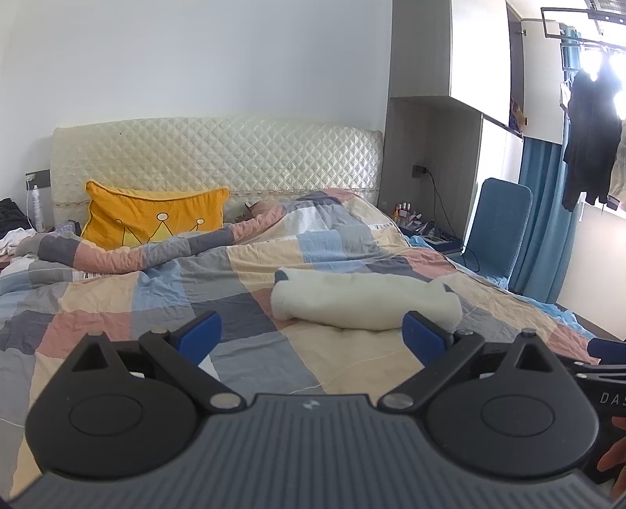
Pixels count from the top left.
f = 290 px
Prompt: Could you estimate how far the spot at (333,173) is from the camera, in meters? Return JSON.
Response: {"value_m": 1.65}

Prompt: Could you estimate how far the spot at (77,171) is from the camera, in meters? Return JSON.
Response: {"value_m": 1.02}

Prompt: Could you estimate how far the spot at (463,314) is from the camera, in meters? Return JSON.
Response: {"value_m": 0.74}

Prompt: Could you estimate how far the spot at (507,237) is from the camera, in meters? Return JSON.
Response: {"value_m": 1.46}

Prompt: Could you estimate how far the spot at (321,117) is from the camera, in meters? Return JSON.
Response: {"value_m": 1.63}

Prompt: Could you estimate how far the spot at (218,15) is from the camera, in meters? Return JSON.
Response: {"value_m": 1.17}

